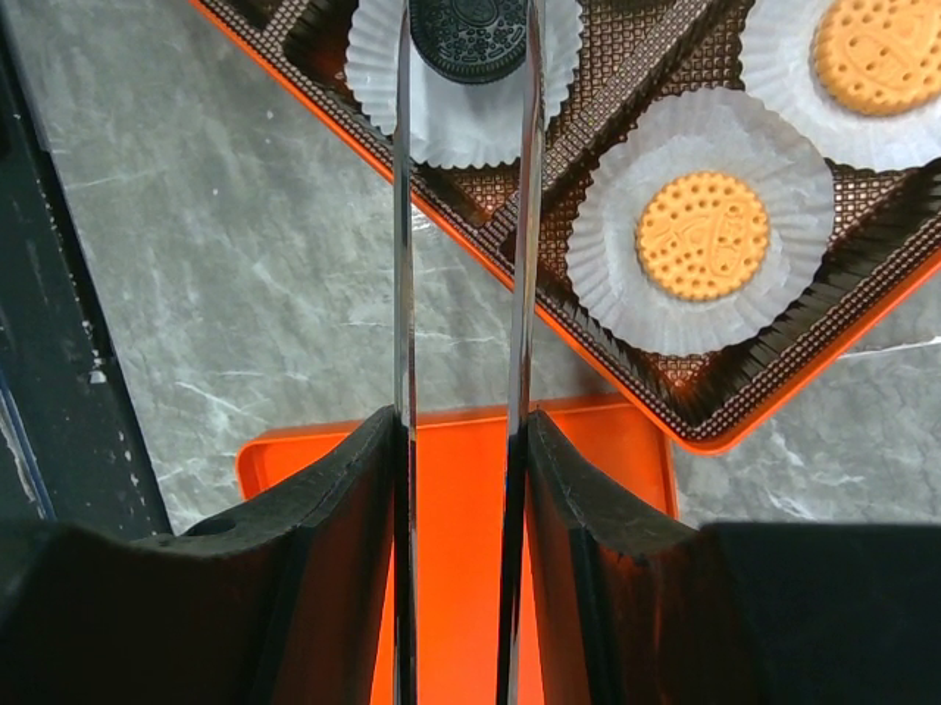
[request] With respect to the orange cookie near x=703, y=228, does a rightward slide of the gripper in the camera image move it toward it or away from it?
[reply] toward it
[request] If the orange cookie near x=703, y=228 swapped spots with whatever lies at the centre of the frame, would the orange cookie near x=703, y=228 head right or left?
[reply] left
